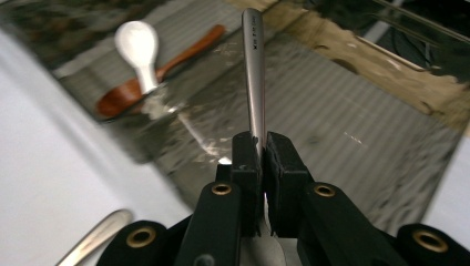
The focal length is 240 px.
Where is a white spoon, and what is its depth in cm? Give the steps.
Position in the image: (135, 38)
Opposite edges: (127, 62), (157, 45)
Size in pixels = √((157 - 127)² + (62 - 45)²) = 34 px
Physical size ≈ 3.9 cm
Depth = focal length × physical size / size in pixels = 240 × 3.9 / 34 = 27.5 cm
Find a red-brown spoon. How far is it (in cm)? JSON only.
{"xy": [121, 96], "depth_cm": 24.0}
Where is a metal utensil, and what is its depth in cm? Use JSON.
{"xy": [118, 218], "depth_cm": 19.4}
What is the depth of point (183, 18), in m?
0.33
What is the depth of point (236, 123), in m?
0.24
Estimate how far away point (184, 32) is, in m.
0.31
